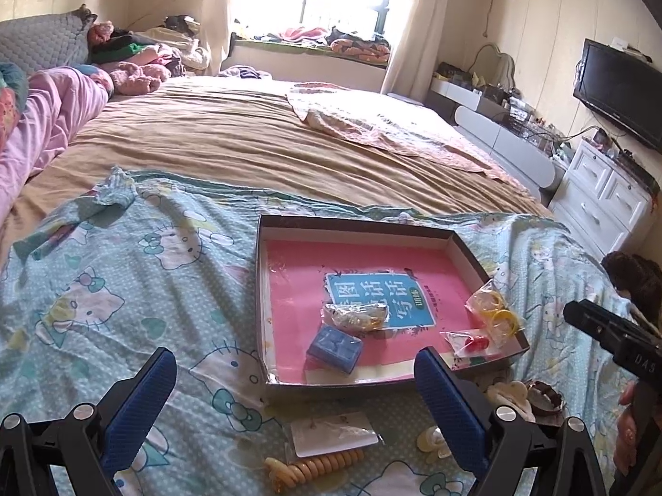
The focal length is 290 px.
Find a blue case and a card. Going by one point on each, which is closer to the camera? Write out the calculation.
Blue case: pixel (335, 349), depth ≈ 24.4 cm
Card: pixel (335, 435), depth ≈ 20.3 cm
Comparison: 20.3 < 24.4
Closer: card
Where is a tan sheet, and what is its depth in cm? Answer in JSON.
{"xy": [245, 134], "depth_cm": 66.5}
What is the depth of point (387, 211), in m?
0.47
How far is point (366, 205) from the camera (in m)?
0.49
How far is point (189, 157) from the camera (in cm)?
54.4
